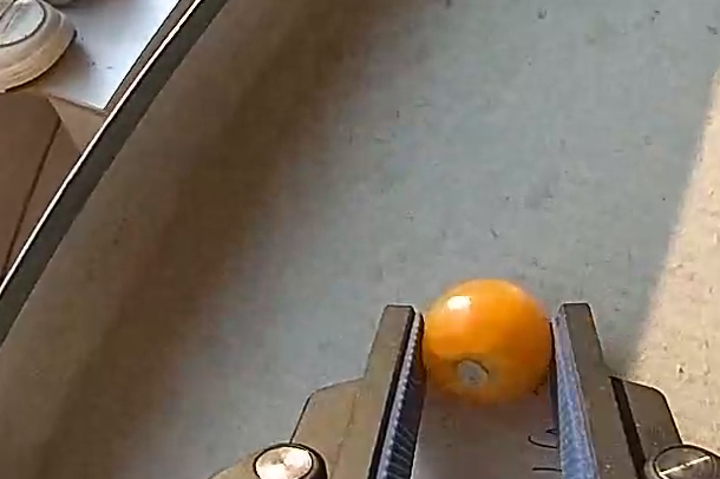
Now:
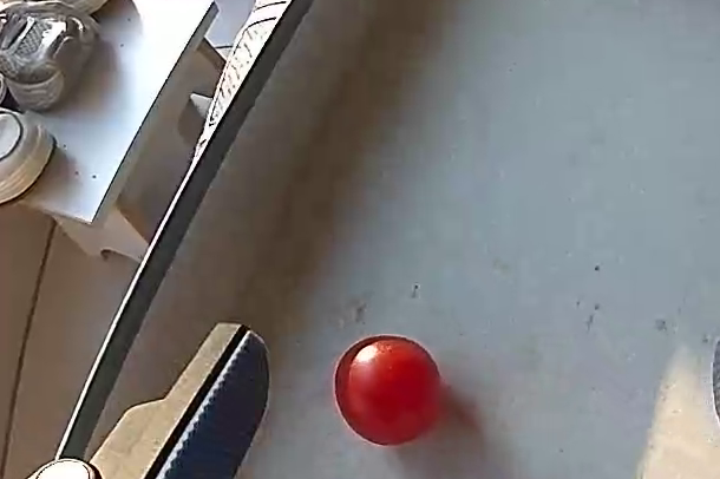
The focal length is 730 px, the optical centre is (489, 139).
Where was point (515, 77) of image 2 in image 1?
out of view
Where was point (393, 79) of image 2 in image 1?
out of view
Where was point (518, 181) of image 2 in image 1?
out of view
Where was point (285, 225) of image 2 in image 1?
out of view
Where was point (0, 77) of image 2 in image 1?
out of view
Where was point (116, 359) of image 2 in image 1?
out of view
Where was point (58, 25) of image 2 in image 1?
out of view
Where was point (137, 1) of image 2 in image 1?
out of view
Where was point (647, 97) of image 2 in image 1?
out of view
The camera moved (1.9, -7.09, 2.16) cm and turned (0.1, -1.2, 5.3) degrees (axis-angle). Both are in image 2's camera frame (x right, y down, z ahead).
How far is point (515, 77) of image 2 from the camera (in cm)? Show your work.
In image 1: out of view, so can't triangulate
Depth by eye ≈ 19.0 cm
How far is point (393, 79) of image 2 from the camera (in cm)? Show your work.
In image 1: out of view, so can't triangulate
Depth by eye ≈ 19.1 cm
